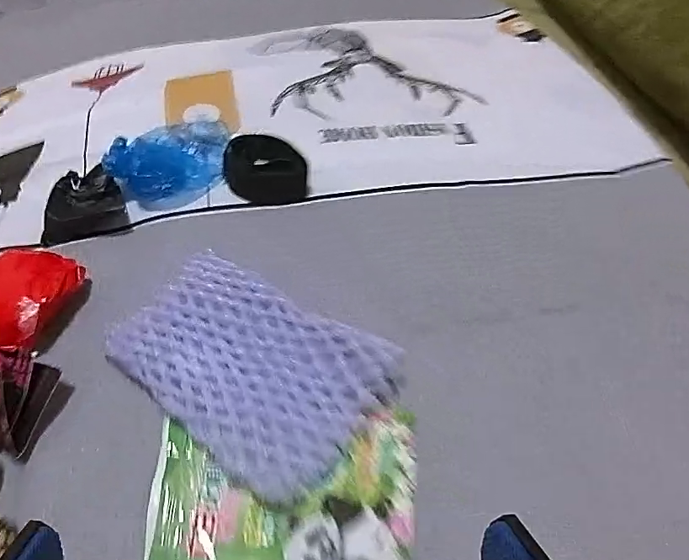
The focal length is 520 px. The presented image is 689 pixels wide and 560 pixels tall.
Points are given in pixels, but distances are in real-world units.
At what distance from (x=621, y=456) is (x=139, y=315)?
0.27 metres

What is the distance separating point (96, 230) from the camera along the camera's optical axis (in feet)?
1.06

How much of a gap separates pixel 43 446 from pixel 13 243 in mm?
168

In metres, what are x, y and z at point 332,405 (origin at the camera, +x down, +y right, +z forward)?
(0.058, -0.005, 0.237)

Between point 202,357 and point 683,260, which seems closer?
point 202,357

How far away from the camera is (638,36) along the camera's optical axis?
0.44 metres

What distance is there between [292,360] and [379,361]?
0.04 metres

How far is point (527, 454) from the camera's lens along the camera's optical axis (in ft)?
0.76

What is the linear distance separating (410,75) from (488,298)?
27.1 centimetres

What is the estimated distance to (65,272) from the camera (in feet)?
0.90

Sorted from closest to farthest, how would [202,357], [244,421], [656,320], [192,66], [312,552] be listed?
1. [312,552]
2. [244,421]
3. [202,357]
4. [656,320]
5. [192,66]

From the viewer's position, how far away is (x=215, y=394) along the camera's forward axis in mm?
237

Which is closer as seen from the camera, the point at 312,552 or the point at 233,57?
the point at 312,552

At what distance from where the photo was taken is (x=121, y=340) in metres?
0.26

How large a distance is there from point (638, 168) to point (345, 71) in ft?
0.90

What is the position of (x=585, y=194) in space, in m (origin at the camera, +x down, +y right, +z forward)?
(-0.071, 0.183, 0.361)

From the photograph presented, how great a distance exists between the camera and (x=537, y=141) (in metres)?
0.41

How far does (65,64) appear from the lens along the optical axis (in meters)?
0.51

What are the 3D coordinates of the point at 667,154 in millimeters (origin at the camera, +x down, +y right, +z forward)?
(-129, 298, 401)

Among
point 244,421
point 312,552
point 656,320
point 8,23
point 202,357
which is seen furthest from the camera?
point 8,23

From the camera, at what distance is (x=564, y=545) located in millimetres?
200

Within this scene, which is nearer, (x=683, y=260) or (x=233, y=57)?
(x=683, y=260)

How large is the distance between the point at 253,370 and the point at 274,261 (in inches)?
3.21
